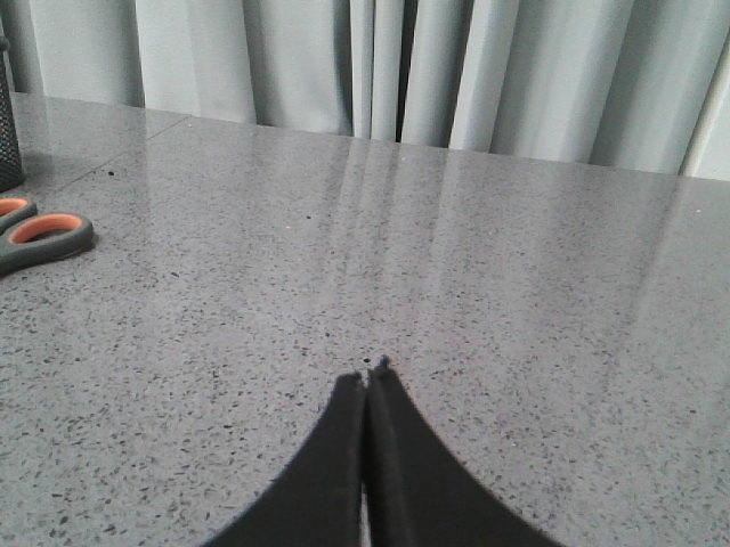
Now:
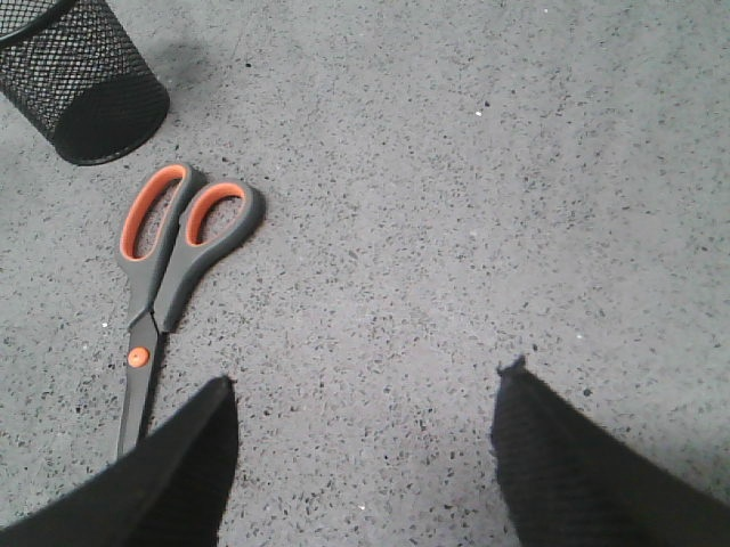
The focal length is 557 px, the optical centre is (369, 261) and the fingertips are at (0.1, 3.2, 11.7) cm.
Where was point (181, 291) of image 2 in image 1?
out of view
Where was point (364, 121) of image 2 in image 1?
[206, 212]
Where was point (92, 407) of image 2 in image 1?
out of view
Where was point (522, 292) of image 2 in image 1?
[322, 305]
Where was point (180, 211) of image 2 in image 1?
[10, 223]
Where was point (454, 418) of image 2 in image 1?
[247, 371]
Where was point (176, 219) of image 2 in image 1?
[2, 228]
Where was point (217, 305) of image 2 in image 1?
[20, 291]
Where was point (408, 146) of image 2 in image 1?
[241, 227]
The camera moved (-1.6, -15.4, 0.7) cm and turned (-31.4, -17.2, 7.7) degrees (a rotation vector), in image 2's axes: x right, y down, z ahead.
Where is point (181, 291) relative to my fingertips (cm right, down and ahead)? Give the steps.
Match in image 1: out of view, so can't triangulate
Depth by eye ≈ 28.9 cm
Right of the camera = (x − centre x) × depth / focal length = (181 − 369) × 28.9 / 557 = -9.8 cm
Down from the camera = (y − centre y) × depth / focal length = (291 − 261) × 28.9 / 557 = 1.6 cm
From the fingertips = (right, down, depth) − fingertips = (-9.8, 1.6, 28.9) − (0.1, 3.2, 11.7) = (-9.9, -1.6, 17.2) cm
Between the fingers? no
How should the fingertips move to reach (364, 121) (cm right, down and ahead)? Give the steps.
Match in image 1: (206, 212)
Lens distortion: small
With the camera's turn undone = (206, 212) rotated by (31.4, 17.2, -7.7) degrees = (336, -122)
Disparity in y = -122 − 121 = -243 px
Pixels from centre = -122 − 261 = -383 px
Depth = (focal length × move down − pixels from centre × move ahead) / disparity = (557 × (-15.4) − (-383) × 0.7) / (-243) = (-8577.8 − (-268.1)) / (-243) = -8309.7 / (-243) = 34.2 cm
Right of the camera = (x − centre x) × depth / focal length = (364 − 369) × 34.2 / 557 = -0.3 cm
Down from the camera = (y − centre y) × depth / focal length = (121 − 261) × 34.2 / 557 = -8.6 cm
From the fingertips = (right, down, depth) − fingertips = (-0.3, -8.6, 34.2) − (0.1, 3.2, 11.7) = (-0.4, -11.8, 22.5) cm
Between the fingers? no
